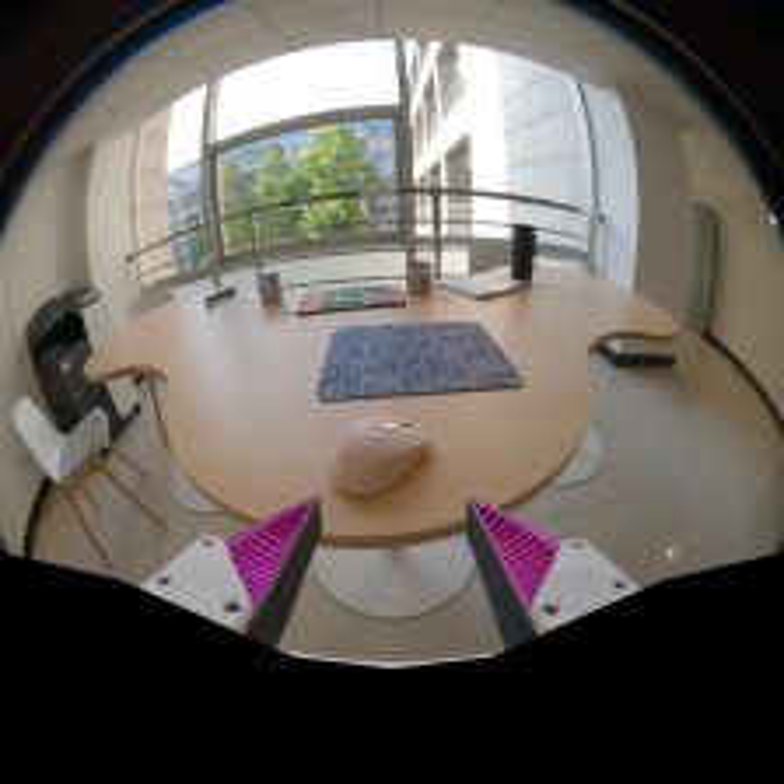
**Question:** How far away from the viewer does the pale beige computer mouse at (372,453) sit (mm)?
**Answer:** 283 millimeters.

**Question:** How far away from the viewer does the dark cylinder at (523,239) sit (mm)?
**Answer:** 895 millimeters.

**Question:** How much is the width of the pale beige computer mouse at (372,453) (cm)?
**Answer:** 6.5 centimeters.

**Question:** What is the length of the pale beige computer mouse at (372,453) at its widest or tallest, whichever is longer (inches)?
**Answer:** 3.7 inches.

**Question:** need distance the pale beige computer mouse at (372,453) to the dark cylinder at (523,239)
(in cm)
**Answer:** 96.5 centimeters.

